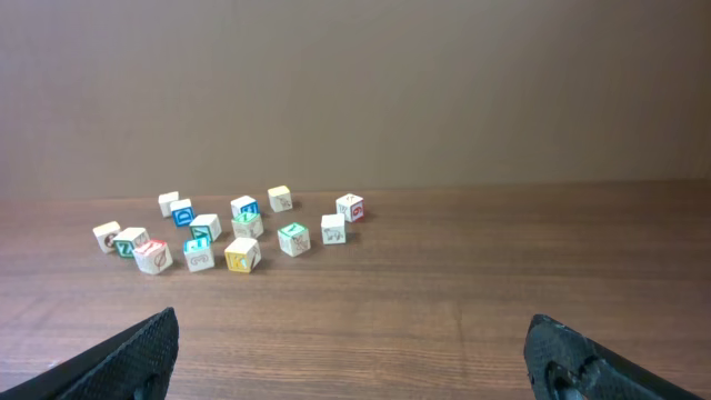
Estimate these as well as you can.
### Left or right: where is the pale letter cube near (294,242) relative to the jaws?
left

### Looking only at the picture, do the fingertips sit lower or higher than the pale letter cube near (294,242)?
lower

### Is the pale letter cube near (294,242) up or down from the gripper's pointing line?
down

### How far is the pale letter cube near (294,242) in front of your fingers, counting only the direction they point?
0.328 m

